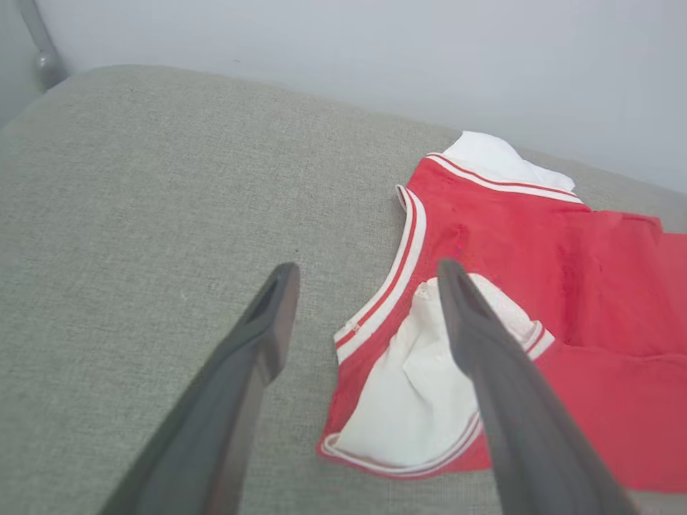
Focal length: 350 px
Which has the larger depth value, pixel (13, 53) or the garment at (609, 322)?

Pixel (13, 53).

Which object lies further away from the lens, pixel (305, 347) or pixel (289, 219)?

Pixel (289, 219).

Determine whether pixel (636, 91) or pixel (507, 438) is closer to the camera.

Pixel (507, 438).

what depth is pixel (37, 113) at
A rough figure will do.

32 cm.

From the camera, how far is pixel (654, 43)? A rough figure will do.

40 cm.

